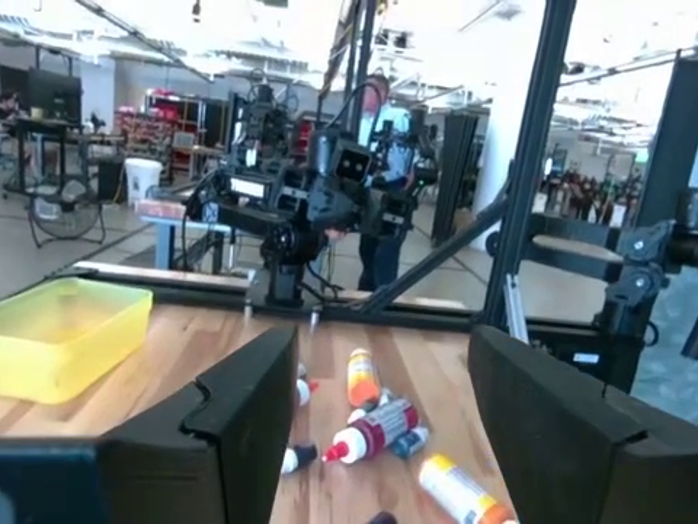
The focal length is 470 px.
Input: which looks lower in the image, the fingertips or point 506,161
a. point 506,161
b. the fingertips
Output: b
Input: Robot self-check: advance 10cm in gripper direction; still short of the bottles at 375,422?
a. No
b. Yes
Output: b
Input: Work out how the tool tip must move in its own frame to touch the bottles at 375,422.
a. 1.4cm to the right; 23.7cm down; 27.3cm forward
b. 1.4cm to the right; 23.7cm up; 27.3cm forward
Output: a
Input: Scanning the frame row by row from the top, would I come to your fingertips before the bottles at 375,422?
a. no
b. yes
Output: b
